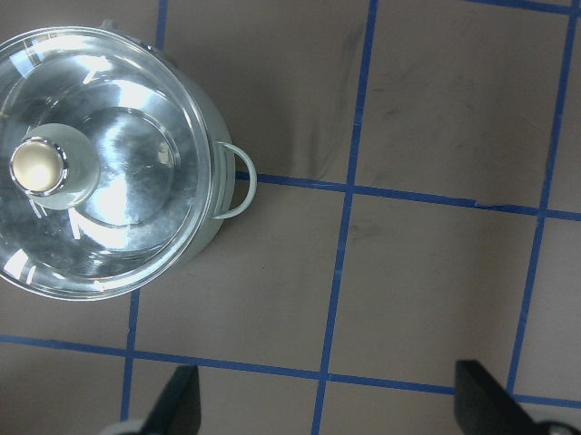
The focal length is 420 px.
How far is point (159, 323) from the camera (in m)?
0.517
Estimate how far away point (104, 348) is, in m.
0.520
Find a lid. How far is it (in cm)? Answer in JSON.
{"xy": [136, 217], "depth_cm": 43.3}
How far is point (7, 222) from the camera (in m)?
0.395
